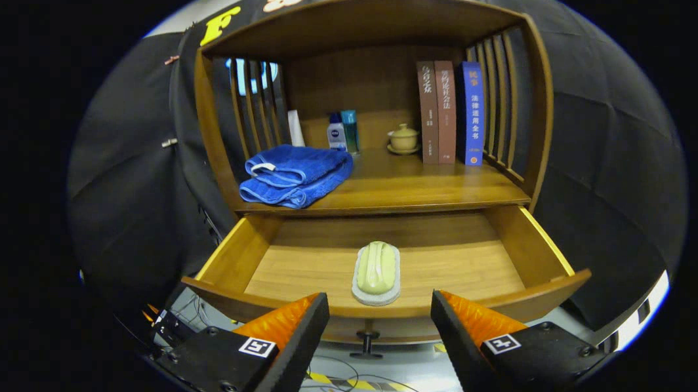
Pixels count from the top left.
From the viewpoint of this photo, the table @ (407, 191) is 13.5 inches away.
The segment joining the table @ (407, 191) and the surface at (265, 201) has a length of 9.7 inches.
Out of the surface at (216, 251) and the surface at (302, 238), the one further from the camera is the surface at (302, 238).
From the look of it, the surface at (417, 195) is 12.8 inches from the camera.
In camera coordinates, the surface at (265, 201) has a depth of 14.2 inches.
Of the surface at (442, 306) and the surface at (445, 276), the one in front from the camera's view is the surface at (442, 306).
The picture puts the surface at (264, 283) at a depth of 13.1 inches.
